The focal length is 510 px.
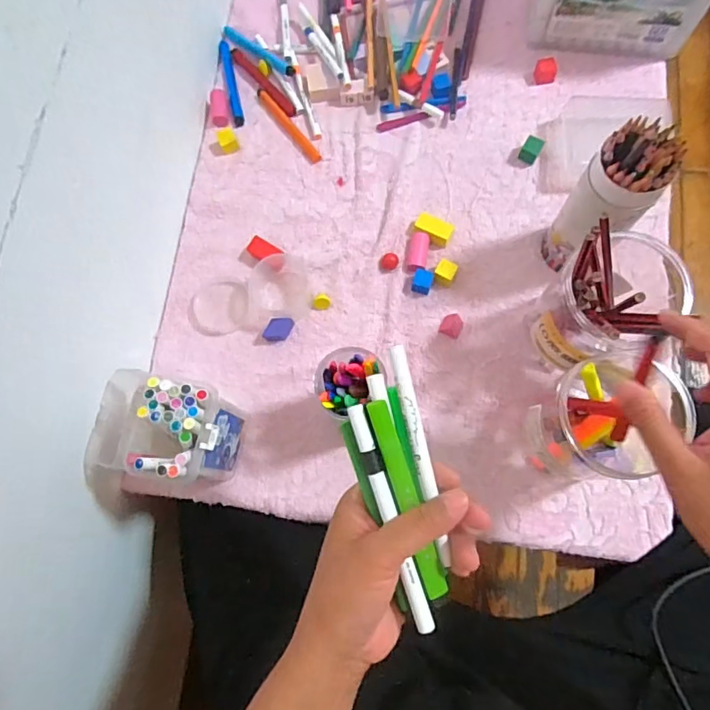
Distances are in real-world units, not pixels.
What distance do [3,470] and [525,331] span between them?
484 mm

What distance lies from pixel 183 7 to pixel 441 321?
0.46m

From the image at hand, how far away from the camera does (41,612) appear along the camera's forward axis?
1.406 feet

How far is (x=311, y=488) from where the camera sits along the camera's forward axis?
521 mm

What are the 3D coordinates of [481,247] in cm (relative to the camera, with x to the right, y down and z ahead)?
(14.2, -12.1, 57.5)

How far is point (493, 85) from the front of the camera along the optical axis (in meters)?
0.63

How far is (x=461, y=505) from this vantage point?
0.29m

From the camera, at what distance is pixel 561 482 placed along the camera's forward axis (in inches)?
19.73

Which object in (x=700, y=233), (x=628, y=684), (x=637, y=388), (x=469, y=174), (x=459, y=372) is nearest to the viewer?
(x=637, y=388)

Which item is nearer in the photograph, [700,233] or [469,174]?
[469,174]

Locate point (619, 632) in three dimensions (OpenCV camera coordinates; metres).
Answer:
(0.238, 0.249, 0.460)

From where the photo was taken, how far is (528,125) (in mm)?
604

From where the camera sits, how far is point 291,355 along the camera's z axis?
1.832 ft

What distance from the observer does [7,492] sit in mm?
389

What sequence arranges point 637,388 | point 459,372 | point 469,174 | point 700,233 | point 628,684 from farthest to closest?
1. point 700,233
2. point 469,174
3. point 459,372
4. point 628,684
5. point 637,388

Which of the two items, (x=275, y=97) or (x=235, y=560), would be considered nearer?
(x=235, y=560)

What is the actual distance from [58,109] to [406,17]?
18.09 inches

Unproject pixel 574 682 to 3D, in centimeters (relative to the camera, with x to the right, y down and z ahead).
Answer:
(17.3, 25.9, 40.4)

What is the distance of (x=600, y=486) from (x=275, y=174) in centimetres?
49.8

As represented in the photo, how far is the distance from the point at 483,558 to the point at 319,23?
88.7 cm

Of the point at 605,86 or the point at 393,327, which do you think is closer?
the point at 393,327

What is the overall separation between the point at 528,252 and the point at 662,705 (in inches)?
16.80

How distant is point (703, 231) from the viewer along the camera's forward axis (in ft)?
3.48
